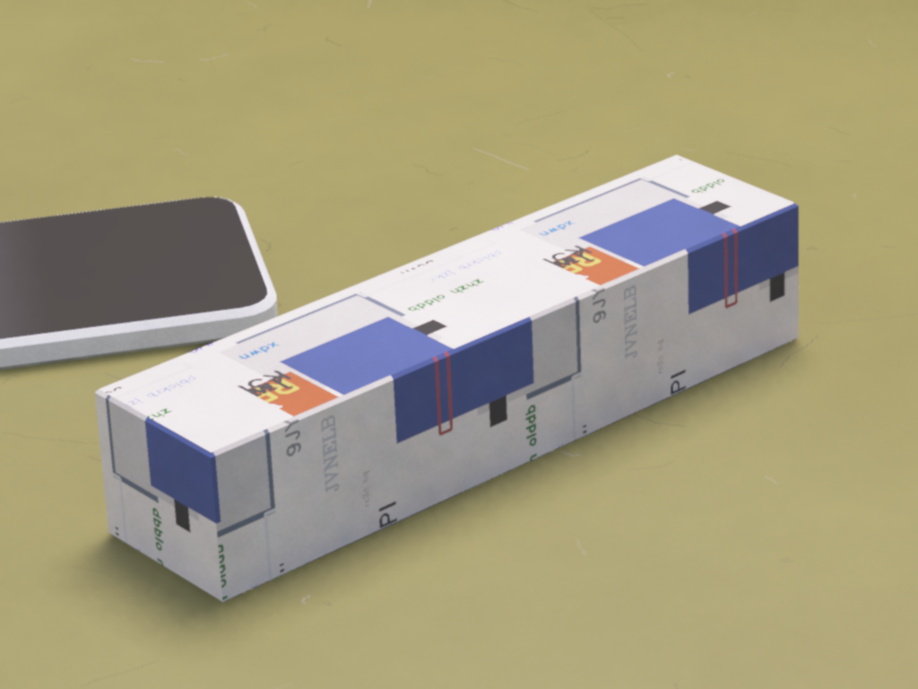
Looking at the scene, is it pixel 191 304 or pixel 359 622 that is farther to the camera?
pixel 191 304

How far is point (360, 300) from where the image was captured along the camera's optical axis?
805 mm

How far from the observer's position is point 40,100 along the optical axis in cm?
101.6

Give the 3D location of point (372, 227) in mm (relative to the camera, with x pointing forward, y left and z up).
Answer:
(928, 23, 31)

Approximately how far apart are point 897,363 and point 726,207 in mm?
57

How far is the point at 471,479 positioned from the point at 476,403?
0.02 metres

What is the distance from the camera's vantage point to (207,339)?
869 mm

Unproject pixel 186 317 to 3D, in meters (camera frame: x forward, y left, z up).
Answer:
(0.867, 0.068, 0.007)

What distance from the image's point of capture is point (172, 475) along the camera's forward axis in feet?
2.48

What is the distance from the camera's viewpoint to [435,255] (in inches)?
32.46

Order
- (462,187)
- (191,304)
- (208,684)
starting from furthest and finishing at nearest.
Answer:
1. (462,187)
2. (191,304)
3. (208,684)

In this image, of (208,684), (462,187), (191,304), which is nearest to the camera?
(208,684)

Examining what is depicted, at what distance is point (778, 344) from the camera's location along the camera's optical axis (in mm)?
855

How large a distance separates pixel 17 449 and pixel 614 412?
142 mm

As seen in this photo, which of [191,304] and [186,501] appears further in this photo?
[191,304]

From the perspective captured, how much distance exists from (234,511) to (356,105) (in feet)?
0.90

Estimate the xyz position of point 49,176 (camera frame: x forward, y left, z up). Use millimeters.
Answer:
(967, 114, 47)

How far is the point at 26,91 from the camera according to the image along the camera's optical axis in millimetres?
1023

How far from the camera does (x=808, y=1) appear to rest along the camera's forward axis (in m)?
1.06

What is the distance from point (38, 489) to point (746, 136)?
25.9 cm

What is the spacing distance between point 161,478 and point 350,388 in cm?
4.6

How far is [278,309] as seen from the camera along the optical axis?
34.92 inches
